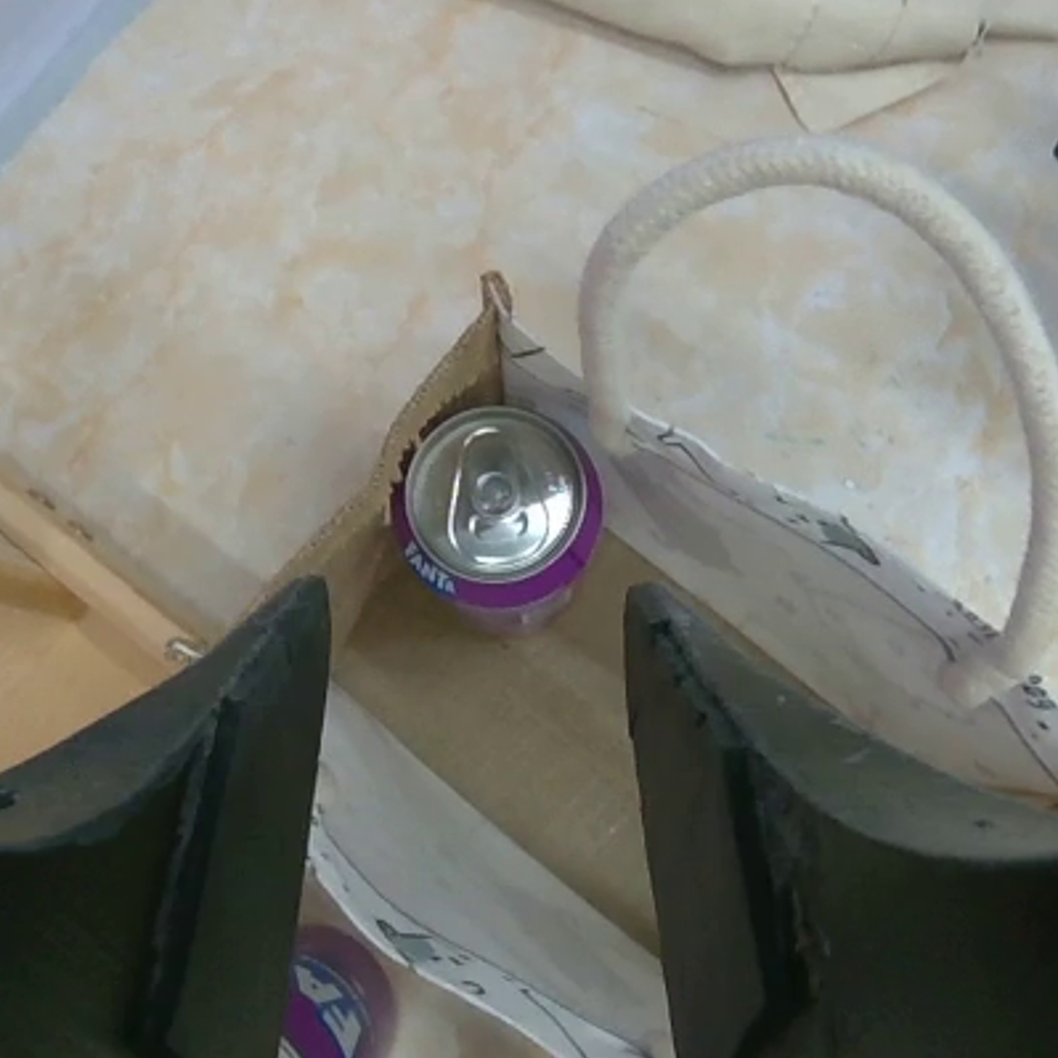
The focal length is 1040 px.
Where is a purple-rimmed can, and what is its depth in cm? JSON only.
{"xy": [497, 499], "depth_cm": 30.9}
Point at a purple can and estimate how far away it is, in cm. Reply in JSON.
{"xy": [338, 1030], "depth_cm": 29.9}
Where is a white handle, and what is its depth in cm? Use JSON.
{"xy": [780, 163], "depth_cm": 19.8}
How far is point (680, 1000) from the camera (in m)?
0.106
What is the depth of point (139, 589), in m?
0.384
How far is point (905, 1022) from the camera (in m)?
0.058
